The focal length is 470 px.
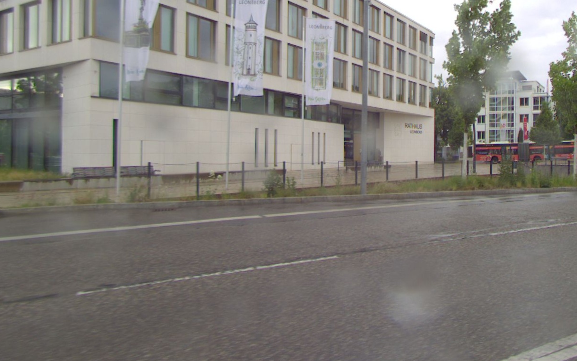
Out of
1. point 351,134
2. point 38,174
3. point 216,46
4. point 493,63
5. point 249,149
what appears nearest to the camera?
point 493,63

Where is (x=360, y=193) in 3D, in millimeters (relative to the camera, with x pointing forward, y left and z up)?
(12465, -1957, -344)

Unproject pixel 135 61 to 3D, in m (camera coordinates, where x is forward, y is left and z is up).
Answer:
(15.78, 4.88, 3.72)

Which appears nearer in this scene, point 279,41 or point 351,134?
point 279,41

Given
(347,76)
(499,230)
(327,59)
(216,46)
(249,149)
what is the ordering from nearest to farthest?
(499,230), (327,59), (216,46), (249,149), (347,76)

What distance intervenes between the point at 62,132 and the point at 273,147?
14653 millimetres

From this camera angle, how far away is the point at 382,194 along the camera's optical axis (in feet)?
40.8

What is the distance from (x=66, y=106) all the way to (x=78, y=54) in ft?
10.7

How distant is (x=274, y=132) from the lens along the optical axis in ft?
122

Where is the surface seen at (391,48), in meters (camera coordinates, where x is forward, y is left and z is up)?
(51.36, -11.73, 14.32)

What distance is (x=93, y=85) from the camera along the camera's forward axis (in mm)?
25723

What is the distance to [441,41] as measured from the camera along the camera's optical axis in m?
14.3

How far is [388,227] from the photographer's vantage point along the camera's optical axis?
7893 millimetres

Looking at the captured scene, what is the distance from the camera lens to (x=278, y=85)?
3670 cm

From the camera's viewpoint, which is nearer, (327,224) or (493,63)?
(327,224)

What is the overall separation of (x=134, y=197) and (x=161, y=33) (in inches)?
777

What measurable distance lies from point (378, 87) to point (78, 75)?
3124 cm

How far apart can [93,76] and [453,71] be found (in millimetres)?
19302

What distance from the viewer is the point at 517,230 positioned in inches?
287

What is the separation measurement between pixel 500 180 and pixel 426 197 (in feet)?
14.5

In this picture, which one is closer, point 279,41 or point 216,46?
point 216,46

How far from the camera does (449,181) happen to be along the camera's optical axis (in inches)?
549

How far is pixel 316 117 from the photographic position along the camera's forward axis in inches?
1672
